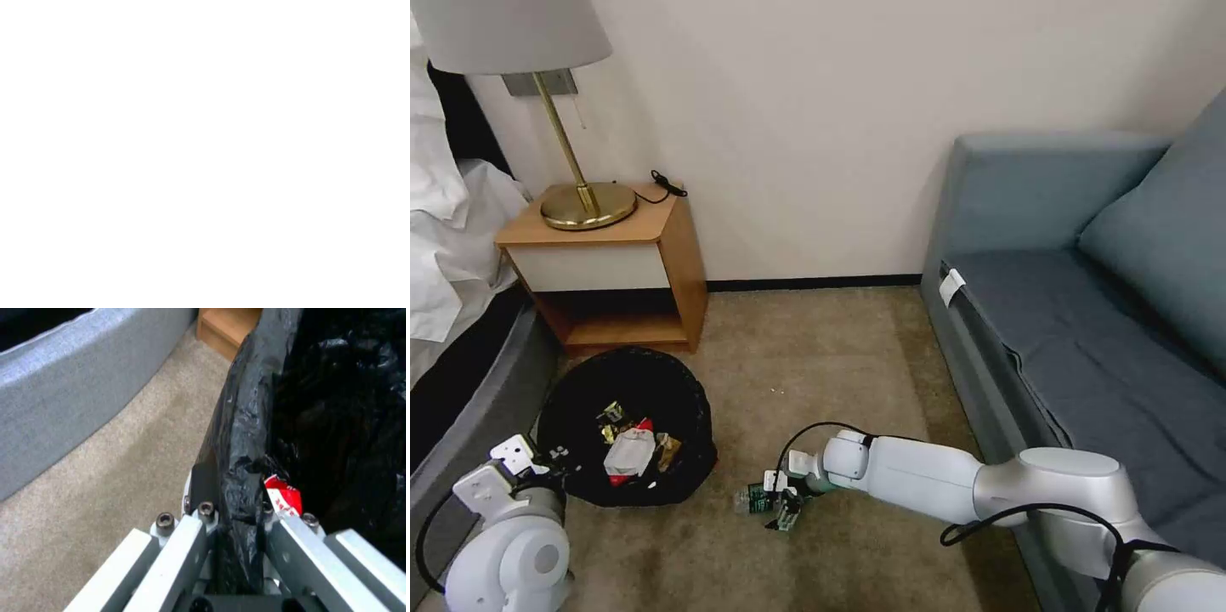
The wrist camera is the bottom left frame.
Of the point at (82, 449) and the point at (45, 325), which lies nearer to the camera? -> The point at (45, 325) is nearer the lens.
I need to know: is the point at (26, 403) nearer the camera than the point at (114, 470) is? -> yes
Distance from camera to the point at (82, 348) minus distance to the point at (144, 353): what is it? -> Something like -15.2 centimetres.
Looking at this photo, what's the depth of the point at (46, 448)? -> I'd say 40.7 centimetres.
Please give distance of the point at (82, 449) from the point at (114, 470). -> About 8.6 centimetres.
